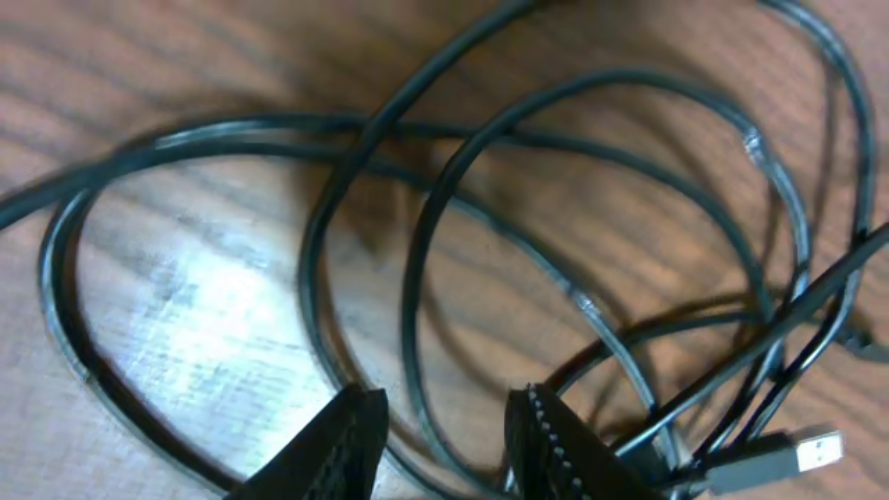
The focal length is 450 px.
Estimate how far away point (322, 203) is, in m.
0.117
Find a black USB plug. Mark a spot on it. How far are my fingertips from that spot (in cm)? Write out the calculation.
Where the fingertips would meet: at (443, 410), depth ~ 9.5 cm
Black USB plug: at (760, 463), depth ~ 13.5 cm
Forward = object depth - fingertip depth = 13.5 - 9.5 = 4.0 cm
Right of the fingertips ~ 9.5 cm
Down from the fingertips ~ 3.1 cm
Straight-line distance = sqrt(forward**2 + right**2 + down**2) = sqrt(4.0**2 + 9.5**2 + 3.1**2) = 10.8 cm
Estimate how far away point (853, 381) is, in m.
0.181
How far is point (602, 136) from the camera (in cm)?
12.9
